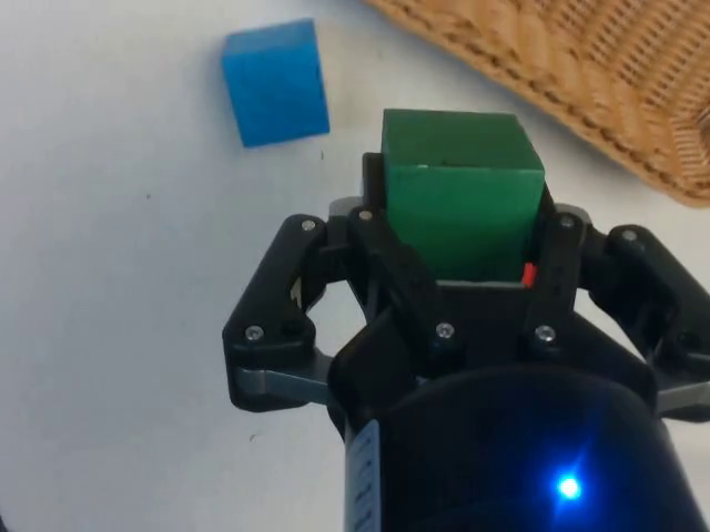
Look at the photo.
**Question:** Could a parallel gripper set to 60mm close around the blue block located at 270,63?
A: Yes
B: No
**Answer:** A

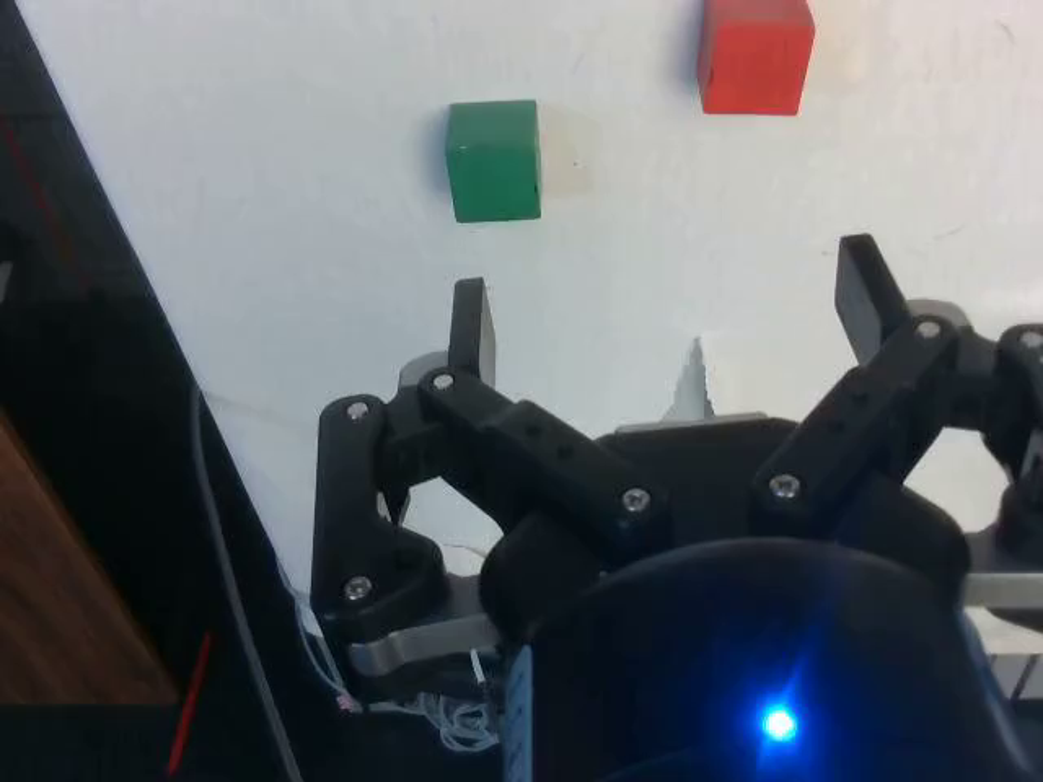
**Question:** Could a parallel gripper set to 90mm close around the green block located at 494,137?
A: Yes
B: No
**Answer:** A

